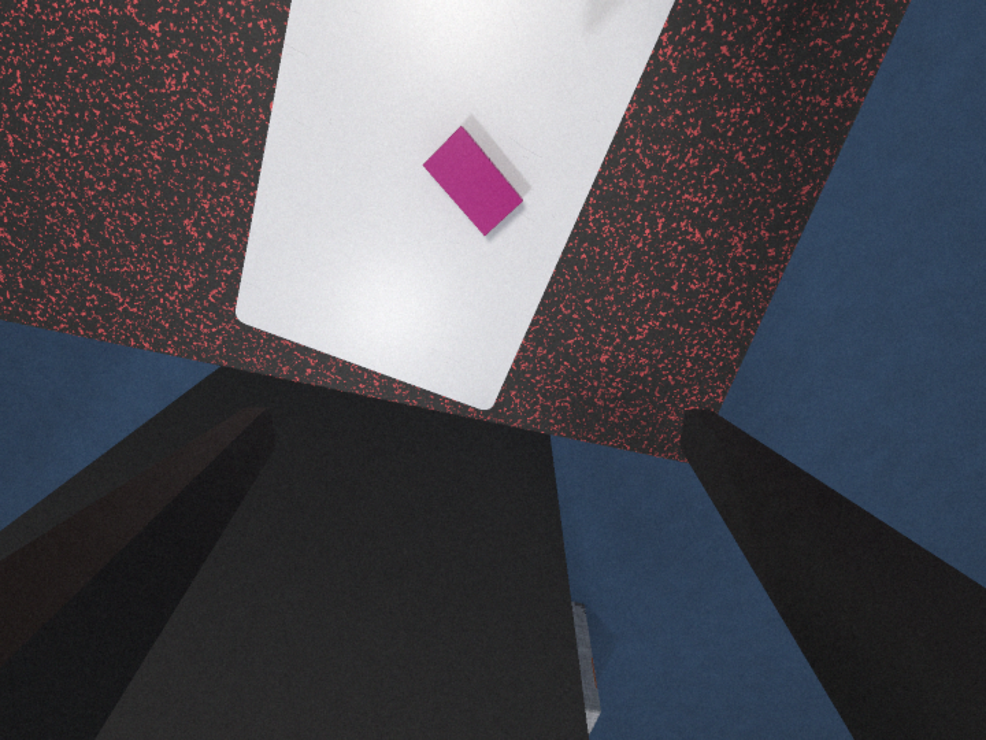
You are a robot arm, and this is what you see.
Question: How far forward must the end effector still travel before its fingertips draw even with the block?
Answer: 233 millimeters.

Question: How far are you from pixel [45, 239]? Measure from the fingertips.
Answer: 406 millimeters.

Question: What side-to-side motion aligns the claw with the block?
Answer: Left: 4 millimeters.

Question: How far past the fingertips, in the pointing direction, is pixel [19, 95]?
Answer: 267 millimeters.

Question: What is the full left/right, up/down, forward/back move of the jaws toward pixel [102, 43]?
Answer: Left: 224 millimeters, up: 114 millimeters, forward: 263 millimeters.

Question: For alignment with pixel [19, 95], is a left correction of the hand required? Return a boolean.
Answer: True

